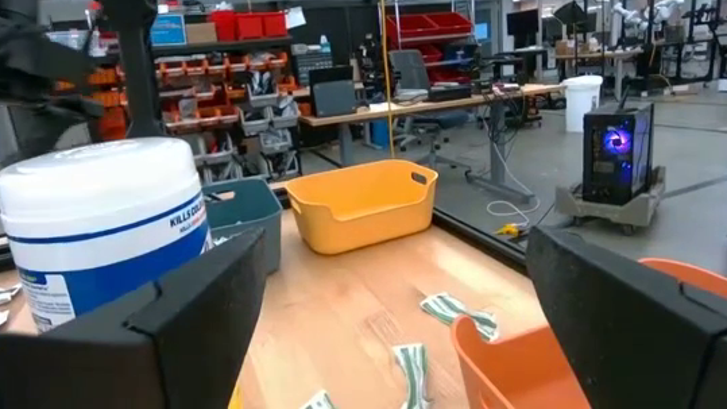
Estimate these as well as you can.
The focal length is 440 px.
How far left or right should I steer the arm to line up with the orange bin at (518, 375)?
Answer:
right 10.6 centimeters
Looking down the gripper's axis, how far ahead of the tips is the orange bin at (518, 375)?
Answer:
around 14.1 centimeters
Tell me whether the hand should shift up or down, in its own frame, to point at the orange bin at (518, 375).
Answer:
down
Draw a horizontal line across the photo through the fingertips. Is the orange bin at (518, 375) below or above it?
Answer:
below
